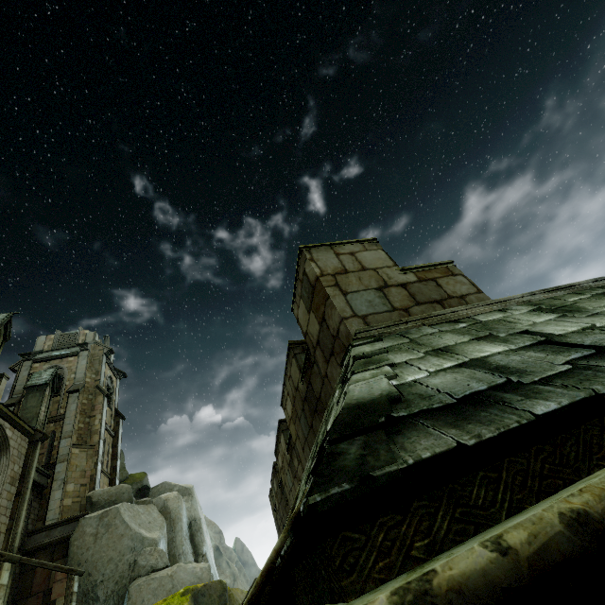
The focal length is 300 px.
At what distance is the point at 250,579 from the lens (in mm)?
66438

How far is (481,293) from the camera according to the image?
4219 millimetres

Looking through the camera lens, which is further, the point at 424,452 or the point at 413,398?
the point at 413,398

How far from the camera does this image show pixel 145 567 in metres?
16.4

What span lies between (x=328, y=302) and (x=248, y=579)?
275ft

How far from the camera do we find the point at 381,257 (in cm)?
457

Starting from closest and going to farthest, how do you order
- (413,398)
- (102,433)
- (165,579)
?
(413,398) < (165,579) < (102,433)

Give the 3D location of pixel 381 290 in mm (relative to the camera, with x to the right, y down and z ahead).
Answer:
(1052, -157, 4031)

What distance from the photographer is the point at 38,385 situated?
20.9 meters

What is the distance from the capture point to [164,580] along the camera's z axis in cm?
1595

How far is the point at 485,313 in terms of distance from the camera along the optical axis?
3.34 meters

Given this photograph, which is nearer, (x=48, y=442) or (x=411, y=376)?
(x=411, y=376)

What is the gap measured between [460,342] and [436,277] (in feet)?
6.46

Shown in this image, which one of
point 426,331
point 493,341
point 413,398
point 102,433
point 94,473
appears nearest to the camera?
point 413,398

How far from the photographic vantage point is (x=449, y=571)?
731 mm

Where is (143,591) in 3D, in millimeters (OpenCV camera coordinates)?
(-8108, 14701, 15398)

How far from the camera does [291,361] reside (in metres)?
6.21

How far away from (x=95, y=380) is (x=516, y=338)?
31433 millimetres

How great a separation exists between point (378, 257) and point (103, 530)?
22837 mm

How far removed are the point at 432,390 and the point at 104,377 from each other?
105 feet

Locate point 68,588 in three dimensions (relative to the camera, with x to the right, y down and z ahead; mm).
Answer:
(-11136, 13611, 14398)

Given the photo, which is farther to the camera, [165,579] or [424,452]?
[165,579]

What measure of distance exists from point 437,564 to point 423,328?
248cm
